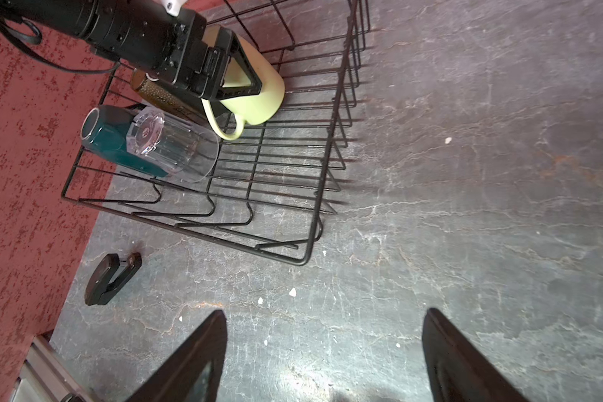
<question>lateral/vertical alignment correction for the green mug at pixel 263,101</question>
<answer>0.081 metres left; 0.020 metres up.</answer>
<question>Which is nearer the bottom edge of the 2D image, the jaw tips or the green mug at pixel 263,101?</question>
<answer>The jaw tips.</answer>
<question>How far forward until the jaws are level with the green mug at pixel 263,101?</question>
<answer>About 0.293 metres.</answer>
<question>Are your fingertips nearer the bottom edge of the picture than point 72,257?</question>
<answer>Yes.</answer>
